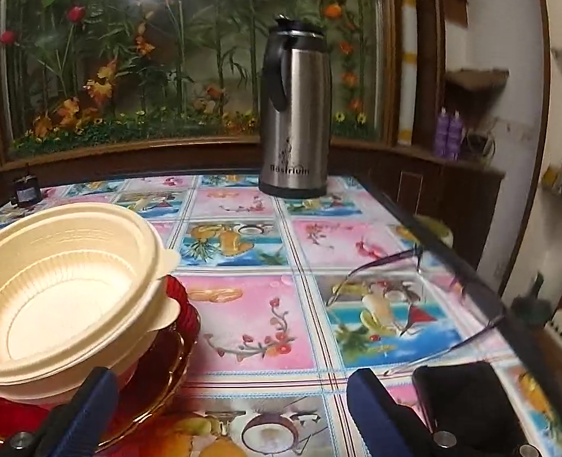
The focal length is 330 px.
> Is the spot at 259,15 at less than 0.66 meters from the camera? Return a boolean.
False
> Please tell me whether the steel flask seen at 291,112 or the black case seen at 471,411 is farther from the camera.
The steel flask.
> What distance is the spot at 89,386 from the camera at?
About 7.7 centimeters.
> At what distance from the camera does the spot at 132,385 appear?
About 15.9 centimeters.
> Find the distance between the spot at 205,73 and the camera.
About 128.3 centimeters.
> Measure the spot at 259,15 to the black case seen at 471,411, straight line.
About 148.8 centimeters.
